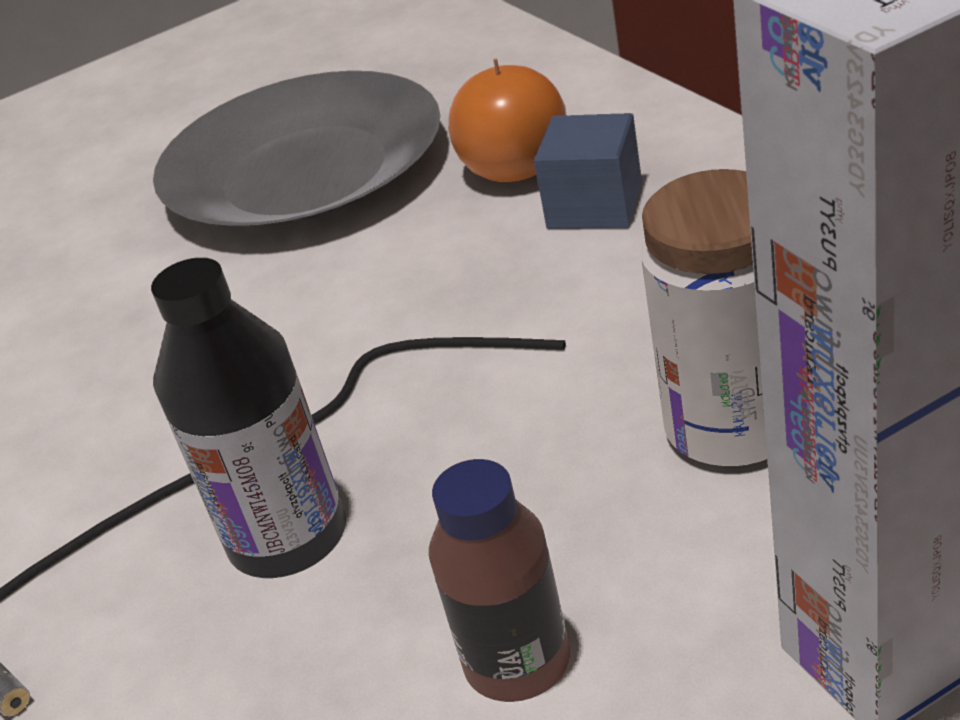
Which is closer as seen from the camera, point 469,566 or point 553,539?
point 469,566

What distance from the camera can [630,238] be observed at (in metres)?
0.79

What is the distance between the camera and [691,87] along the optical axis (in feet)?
4.46

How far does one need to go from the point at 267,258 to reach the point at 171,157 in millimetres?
135

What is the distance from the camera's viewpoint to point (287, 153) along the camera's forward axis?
935 millimetres

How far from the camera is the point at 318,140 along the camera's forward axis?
0.94 m

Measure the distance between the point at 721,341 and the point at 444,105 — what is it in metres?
0.44

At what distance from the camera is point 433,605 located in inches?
23.40

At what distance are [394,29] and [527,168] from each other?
29.6 cm

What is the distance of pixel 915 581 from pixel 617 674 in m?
0.14

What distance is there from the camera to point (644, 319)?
724mm

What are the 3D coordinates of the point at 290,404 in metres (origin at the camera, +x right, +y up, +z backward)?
(-0.082, -0.019, -0.584)

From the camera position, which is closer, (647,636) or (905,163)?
(905,163)

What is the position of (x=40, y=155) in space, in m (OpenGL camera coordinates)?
(-0.329, 0.153, -1.013)

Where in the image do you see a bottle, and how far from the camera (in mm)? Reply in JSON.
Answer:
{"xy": [243, 425], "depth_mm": 569}

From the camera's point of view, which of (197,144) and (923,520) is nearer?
(923,520)

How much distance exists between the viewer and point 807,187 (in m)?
0.38

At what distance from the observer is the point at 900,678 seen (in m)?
0.49
